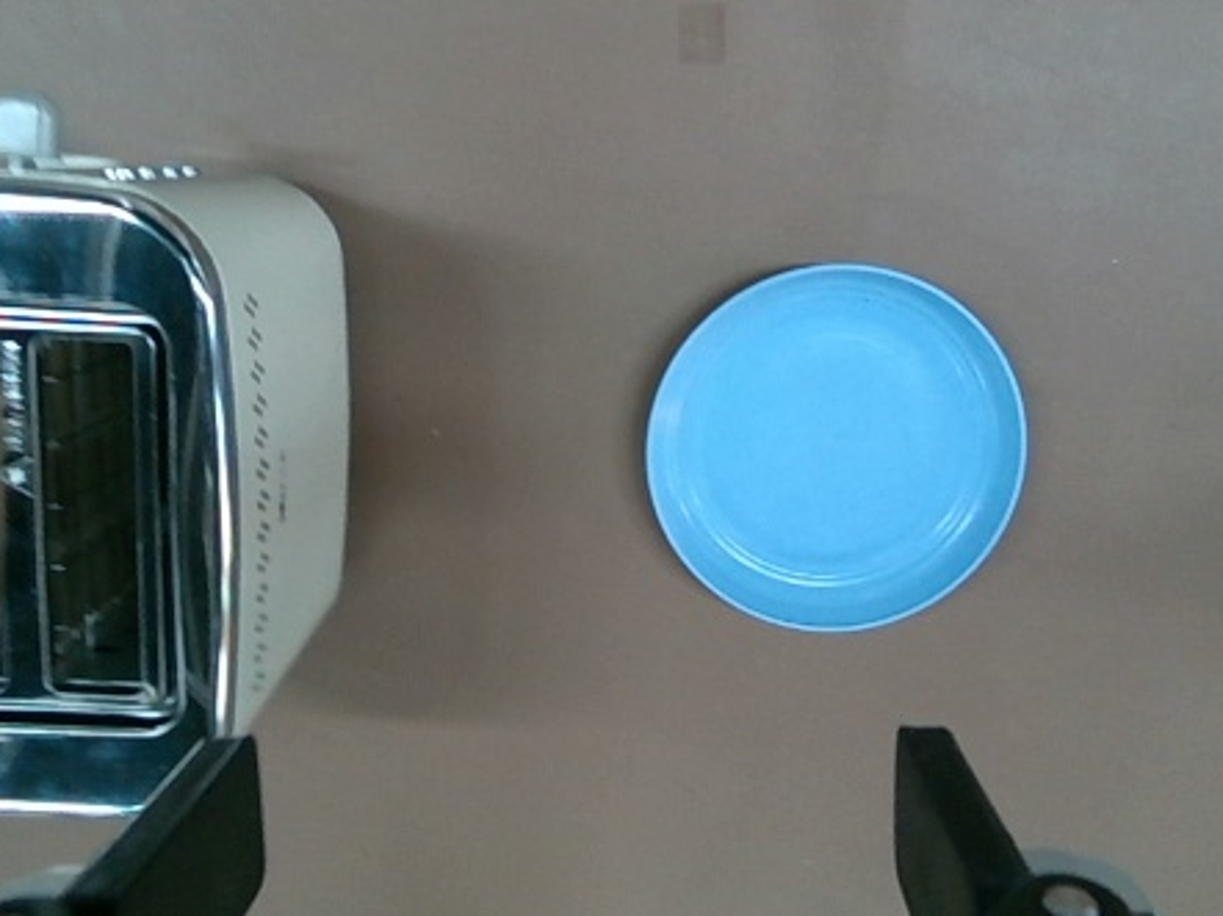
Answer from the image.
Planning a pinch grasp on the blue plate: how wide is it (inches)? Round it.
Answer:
8
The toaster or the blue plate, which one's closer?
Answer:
toaster
